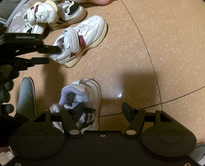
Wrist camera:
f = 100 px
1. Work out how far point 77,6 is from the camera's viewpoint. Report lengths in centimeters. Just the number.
20
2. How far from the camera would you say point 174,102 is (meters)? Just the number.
0.16
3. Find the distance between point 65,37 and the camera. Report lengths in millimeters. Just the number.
169
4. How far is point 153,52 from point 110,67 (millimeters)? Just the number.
103
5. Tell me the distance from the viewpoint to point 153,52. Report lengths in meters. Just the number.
0.18
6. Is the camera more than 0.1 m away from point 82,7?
yes
